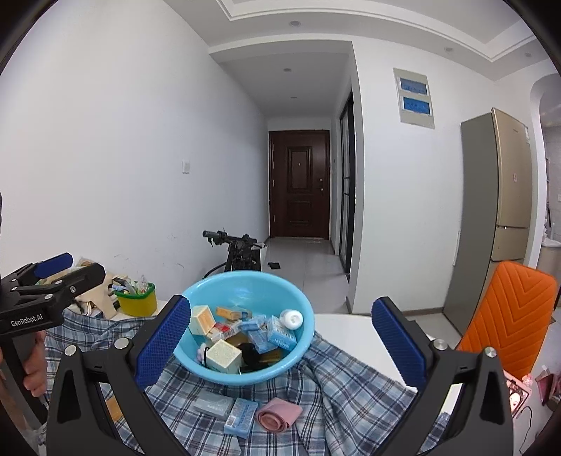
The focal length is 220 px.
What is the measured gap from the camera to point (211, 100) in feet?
5.201

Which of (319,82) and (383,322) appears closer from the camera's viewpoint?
(383,322)

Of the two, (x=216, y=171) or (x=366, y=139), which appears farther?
(x=216, y=171)

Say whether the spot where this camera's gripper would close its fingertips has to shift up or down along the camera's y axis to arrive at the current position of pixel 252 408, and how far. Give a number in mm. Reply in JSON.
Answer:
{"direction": "down", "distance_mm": 270}

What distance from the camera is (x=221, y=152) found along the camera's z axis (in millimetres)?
1951

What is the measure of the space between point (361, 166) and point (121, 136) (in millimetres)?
1579

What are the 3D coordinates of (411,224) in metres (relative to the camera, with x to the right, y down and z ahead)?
(1.031, -0.084, 1.455)

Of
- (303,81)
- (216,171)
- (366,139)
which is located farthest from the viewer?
(303,81)

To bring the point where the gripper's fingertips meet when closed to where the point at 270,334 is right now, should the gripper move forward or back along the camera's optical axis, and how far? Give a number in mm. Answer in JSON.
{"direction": "forward", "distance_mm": 265}

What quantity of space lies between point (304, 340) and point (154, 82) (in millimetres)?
1420

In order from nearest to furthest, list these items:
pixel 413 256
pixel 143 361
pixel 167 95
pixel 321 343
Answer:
pixel 143 361
pixel 321 343
pixel 167 95
pixel 413 256

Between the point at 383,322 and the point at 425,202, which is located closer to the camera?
the point at 383,322

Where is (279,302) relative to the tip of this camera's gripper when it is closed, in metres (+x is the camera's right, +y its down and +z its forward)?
(-0.001, 0.126, 0.378)

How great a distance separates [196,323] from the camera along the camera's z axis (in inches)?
16.42

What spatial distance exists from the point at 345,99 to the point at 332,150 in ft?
4.845

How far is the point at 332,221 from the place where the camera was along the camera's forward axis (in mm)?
3959

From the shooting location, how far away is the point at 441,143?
1.246m

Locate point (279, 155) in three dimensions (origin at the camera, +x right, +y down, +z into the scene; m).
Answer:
(0.004, -1.577, 4.090)

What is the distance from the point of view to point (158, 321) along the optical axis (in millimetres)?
78

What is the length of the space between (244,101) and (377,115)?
1884mm

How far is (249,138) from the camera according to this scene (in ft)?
9.201

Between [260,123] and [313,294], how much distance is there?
2884 millimetres

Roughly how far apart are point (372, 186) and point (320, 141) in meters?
2.859

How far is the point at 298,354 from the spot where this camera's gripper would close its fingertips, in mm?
261

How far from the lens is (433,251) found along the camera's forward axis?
57.62 inches

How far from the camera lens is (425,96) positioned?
1.167m

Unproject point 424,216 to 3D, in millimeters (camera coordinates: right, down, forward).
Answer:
(1142, -151, 1419)
